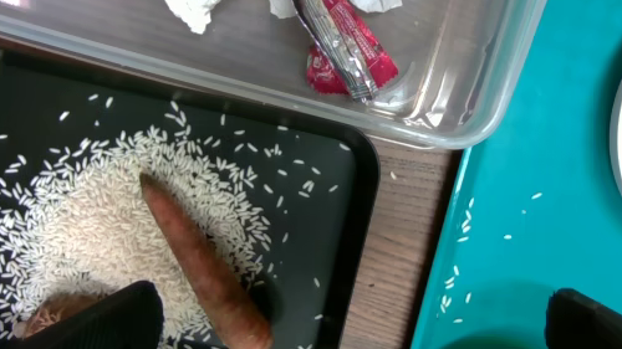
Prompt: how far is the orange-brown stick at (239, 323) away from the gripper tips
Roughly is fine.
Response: 0.16 m

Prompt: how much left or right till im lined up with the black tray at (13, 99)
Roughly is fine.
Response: left by 0.20 m

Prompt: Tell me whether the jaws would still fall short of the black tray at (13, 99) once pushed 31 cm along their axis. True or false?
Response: false

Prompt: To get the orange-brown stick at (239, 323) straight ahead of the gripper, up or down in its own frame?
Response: down

